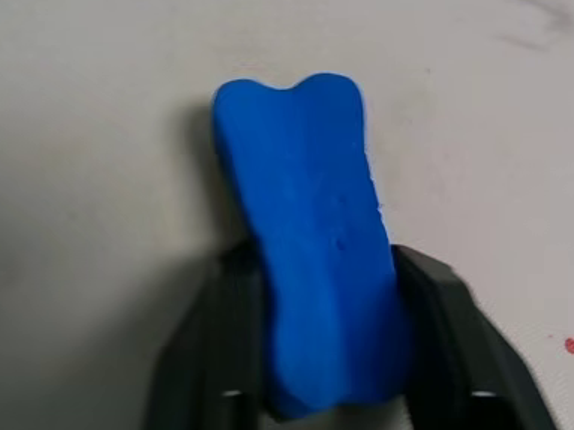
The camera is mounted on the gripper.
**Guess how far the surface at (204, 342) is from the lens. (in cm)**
9.5

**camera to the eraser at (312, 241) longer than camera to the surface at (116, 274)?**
No

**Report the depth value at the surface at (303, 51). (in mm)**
170

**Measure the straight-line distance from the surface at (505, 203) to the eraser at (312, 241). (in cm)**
6.9

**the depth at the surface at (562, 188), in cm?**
16.3

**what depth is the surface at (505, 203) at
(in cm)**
16.1

